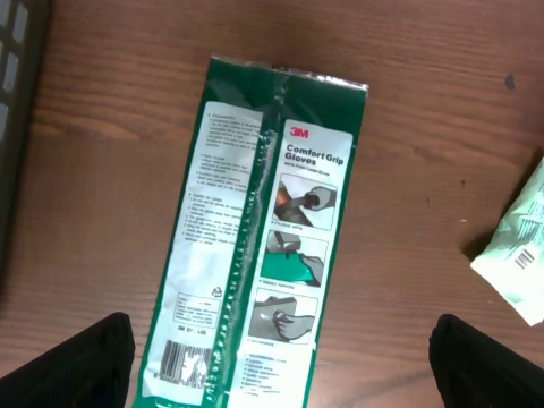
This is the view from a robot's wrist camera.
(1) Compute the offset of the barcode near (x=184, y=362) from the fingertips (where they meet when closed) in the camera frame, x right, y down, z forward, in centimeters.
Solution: [-7.2, 8.6, 18.3]
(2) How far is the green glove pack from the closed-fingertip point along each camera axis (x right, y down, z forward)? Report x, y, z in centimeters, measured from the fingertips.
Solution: [-3.8, 8.2, 18.7]
